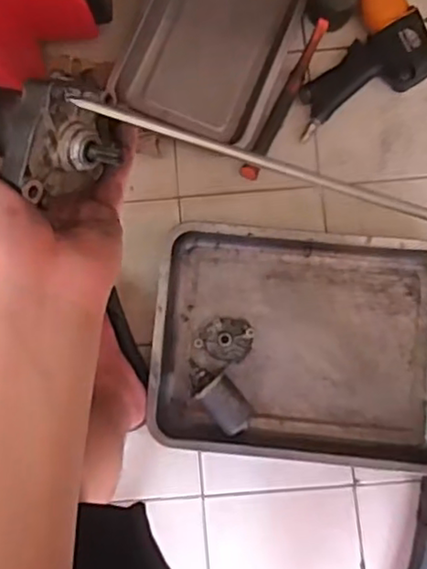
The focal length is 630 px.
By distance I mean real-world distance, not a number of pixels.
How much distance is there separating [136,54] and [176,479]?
0.584 metres

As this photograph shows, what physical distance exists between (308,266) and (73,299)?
59.9 centimetres

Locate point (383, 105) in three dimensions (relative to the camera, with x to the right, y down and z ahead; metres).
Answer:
(0.244, -0.260, 0.892)

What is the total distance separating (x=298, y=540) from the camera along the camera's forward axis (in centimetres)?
88.4

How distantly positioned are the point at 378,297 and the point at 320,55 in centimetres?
35.8

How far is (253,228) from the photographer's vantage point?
2.765 feet

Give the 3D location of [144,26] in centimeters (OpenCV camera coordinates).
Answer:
(-10.0, -37.1, 87.1)

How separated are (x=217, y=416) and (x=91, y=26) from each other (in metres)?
0.545

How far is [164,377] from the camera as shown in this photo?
86.2cm

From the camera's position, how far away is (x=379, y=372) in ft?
2.915

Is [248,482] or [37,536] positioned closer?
[37,536]

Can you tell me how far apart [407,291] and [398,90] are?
0.921 feet

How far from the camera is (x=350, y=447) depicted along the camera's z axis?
86.8cm

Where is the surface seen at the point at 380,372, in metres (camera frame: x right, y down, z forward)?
(0.228, 0.115, 0.889)

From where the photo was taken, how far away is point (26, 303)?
298 mm

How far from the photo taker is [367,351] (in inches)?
35.14

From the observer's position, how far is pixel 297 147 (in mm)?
899

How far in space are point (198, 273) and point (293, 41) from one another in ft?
1.162

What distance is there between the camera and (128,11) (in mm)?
901

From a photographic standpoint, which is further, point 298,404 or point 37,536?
point 298,404
